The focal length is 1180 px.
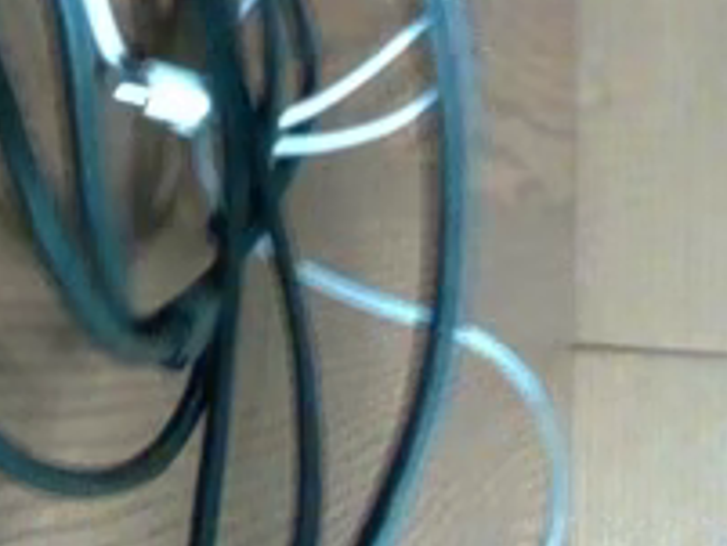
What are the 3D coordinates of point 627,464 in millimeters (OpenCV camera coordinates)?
(148, 112, 741)

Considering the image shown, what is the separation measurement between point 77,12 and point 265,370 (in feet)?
0.388

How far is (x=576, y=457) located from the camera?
0.749m

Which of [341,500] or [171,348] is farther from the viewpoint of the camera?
[341,500]

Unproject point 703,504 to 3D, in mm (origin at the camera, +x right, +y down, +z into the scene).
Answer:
(187, 132, 730)

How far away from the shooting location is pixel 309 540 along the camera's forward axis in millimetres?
328

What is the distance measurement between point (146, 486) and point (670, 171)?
559 millimetres

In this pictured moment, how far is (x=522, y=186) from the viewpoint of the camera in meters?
0.594

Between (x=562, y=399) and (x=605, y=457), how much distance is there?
0.055 m

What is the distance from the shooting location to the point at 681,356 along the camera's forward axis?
0.737 m

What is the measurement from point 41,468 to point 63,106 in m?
0.064

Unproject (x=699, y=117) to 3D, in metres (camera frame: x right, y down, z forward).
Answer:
(0.189, -0.091, 0.742)

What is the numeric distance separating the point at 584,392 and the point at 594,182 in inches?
4.97

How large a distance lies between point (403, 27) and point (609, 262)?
0.377m

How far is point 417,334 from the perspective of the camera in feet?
1.409

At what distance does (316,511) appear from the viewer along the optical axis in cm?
33.2

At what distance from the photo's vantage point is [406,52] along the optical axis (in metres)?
0.411

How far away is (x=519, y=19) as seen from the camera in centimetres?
58.9

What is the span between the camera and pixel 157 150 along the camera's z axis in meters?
0.239
